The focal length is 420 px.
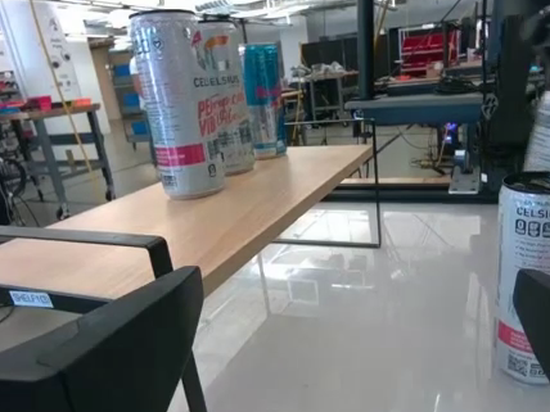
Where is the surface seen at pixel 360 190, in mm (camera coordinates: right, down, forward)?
(175, -31, 833)

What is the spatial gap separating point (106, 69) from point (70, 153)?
4.377 ft

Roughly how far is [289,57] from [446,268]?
4199mm

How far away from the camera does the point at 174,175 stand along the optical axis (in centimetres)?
38.0

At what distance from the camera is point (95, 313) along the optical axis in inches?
3.15

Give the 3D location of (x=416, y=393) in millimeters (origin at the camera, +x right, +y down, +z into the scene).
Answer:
(119, 157, 332)

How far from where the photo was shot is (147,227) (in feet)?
1.09

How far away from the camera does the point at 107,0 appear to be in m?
4.30

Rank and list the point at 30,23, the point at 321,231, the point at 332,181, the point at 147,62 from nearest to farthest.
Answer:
the point at 147,62, the point at 332,181, the point at 321,231, the point at 30,23

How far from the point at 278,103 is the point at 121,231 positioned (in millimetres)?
267

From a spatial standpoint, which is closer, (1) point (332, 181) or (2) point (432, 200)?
(1) point (332, 181)

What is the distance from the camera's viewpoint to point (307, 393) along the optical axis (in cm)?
36.0

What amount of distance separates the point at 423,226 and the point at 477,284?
0.635 ft

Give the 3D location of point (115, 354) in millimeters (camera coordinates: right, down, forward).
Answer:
(-26, 25, 71)

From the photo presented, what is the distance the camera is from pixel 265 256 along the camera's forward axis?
2.106 feet

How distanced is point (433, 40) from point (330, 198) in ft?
12.89

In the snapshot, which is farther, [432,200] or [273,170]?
[432,200]

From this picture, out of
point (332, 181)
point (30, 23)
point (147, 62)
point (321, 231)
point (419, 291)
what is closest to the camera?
point (147, 62)

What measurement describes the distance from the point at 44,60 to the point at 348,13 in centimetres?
274.8

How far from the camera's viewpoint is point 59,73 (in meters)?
3.78

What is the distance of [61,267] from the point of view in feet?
0.88

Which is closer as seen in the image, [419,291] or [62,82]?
[419,291]

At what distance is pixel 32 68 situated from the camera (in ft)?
12.17
